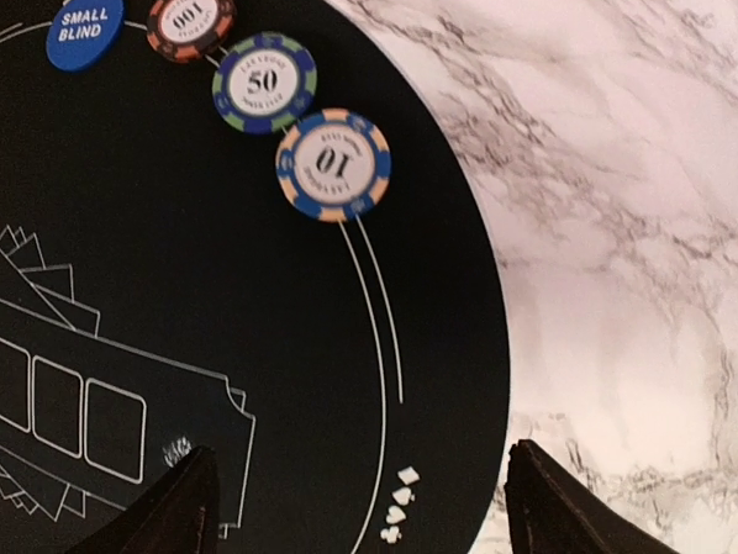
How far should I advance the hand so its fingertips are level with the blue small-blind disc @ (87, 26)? The fingertips would draw level with the blue small-blind disc @ (87, 26) after a forward move of 13 centimeters.
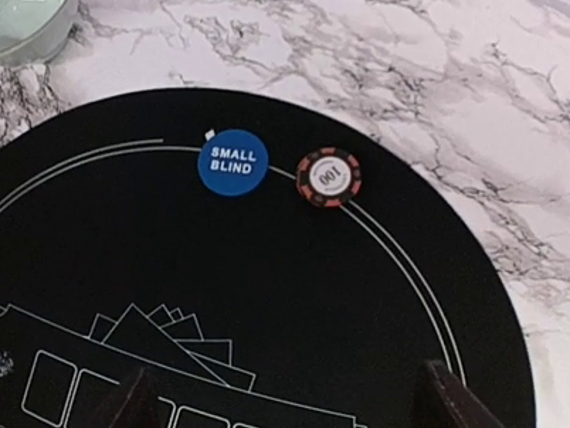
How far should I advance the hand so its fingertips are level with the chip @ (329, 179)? The fingertips would draw level with the chip @ (329, 179) after a forward move of 21 centimeters.
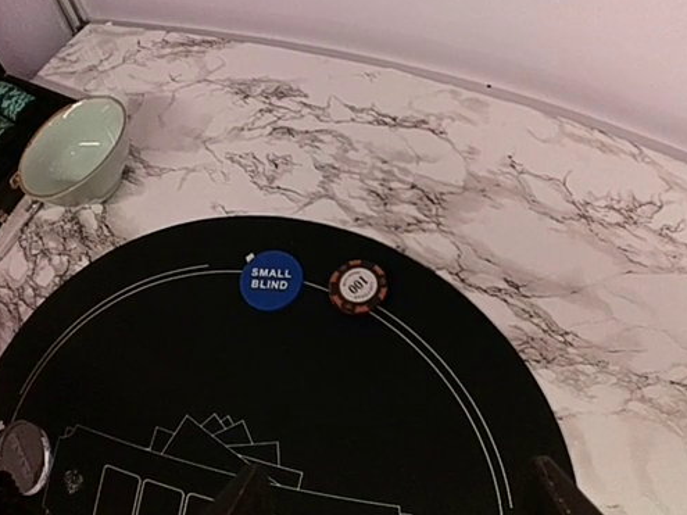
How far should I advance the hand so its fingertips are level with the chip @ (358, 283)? The fingertips would draw level with the chip @ (358, 283) after a forward move of 23 centimeters.
